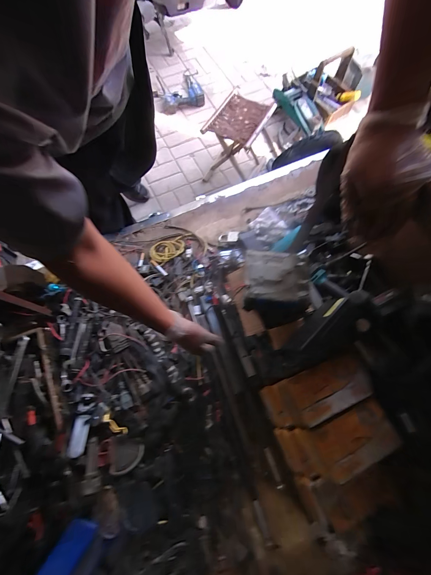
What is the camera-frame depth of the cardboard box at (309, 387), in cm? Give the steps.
Opposite edges: (268, 415), (366, 375)
True size across the view ≈ 26.0 cm
Size in the image = sqrt((366 - 268)^2 + (415 - 375)^2) = 106 px
Focal length ≈ 250 px
Depth = focal length * true size / size in the image = 250 * 26.0 / 106 = 61.3 cm
